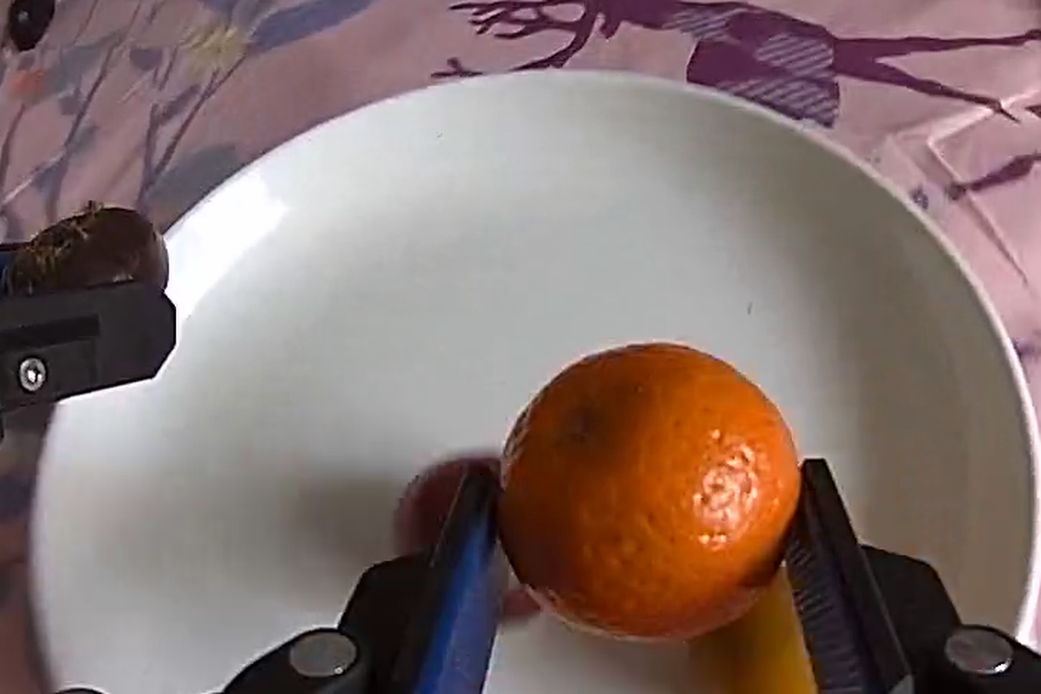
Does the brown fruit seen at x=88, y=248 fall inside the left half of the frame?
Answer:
yes
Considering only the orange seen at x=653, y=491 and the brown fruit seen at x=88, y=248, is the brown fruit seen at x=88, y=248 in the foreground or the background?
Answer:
the background
